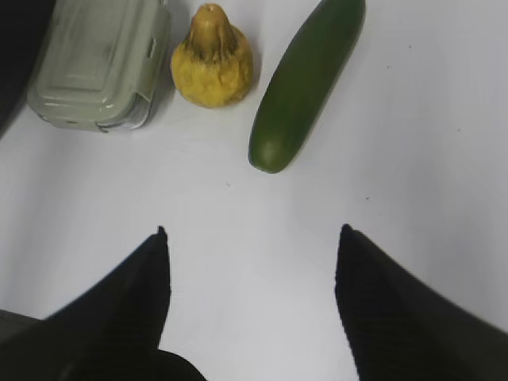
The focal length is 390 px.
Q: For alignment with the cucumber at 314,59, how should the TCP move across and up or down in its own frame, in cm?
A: right: 5.4cm / up: 3.0cm
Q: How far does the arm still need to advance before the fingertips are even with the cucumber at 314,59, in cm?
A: 21.8cm
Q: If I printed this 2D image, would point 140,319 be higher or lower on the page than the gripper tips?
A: lower
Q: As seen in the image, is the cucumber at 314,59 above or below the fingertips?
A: above
